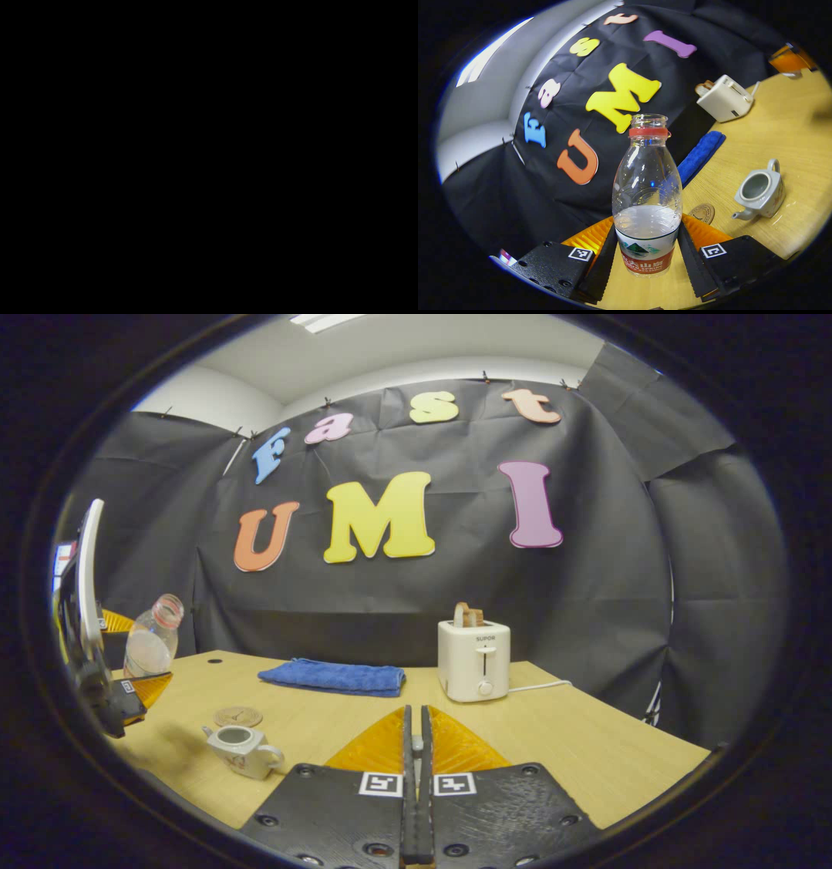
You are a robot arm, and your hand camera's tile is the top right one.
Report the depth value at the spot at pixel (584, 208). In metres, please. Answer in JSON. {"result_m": 0.825}
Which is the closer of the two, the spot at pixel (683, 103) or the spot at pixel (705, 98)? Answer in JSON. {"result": "spot at pixel (705, 98)"}
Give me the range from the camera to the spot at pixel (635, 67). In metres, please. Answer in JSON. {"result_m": 0.580}
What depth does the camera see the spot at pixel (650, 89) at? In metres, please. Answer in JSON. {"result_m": 0.584}
